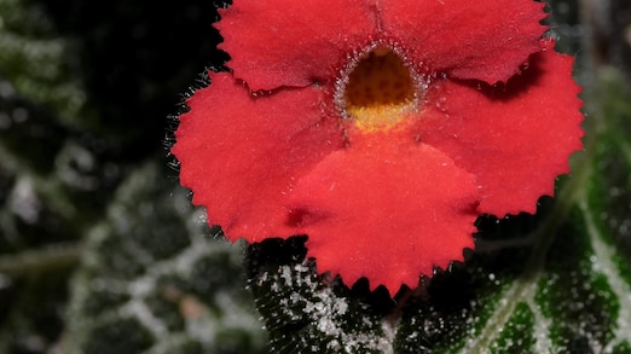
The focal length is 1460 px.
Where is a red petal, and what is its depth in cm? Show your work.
Location: (387, 209)
Endpoints: (295, 212), (474, 207)
Span in pixels = sqrt((474 - 295)**2 + (212 - 207)**2) = 179 px
Real span ~ 1.1 cm
Distance = focal length * real span / span in pixels = 1460 * 1.1 / 179 = 9.0 cm
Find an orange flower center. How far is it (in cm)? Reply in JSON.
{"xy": [380, 91], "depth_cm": 9.5}
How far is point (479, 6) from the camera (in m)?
0.09
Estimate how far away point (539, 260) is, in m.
0.11
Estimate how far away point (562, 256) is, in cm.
10.7
